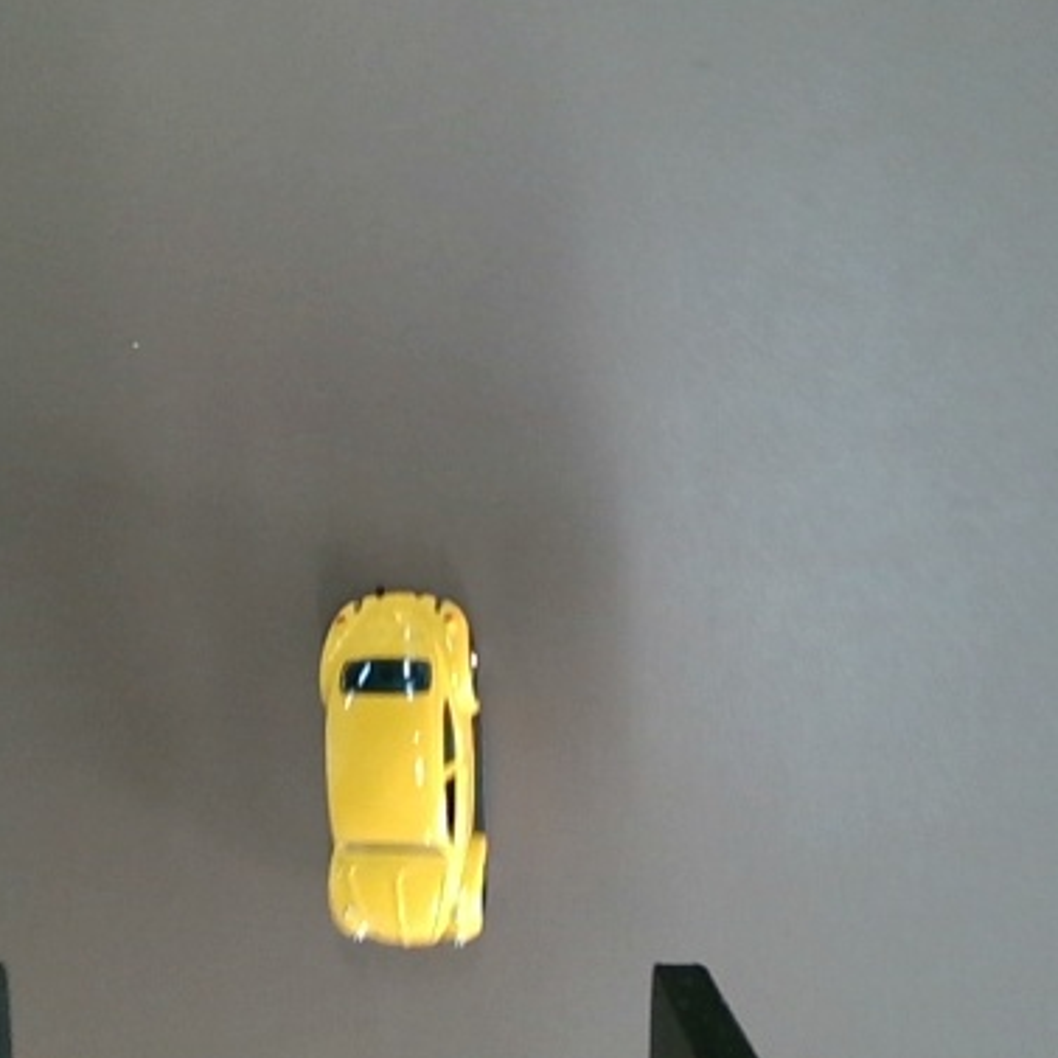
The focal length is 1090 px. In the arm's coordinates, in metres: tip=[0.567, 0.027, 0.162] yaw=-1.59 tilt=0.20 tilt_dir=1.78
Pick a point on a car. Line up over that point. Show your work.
Car: pixel (405, 804)
Where the gripper would land: (474, 714)
Gap right in the image: about -0.017 m
Gap up in the image: about -0.019 m
Image right, in the arm's axes = (cos(yaw), sin(yaw)) = (cos(-1.59), sin(-1.59)) = (-0.019, -1.000)
Image up, in the arm's axes = (-sin(yaw), cos(yaw)) = (1.000, -0.019)
Move = gap right * image right + gap up * image up = -0.017 * (-0.019, -1.000) + (-0.019) * (1.000, -0.019) = (-0.019, 0.017) m
Goal = tip + move = (0.567, 0.027) + (-0.019, 0.017) = (0.548, 0.044) m
Distance to move = sqrt((-0.019)^2 + 0.017^2) = 0.025 m
Lined up to begin with (within 0.02 m)? 0.025 >= 0.02, so no
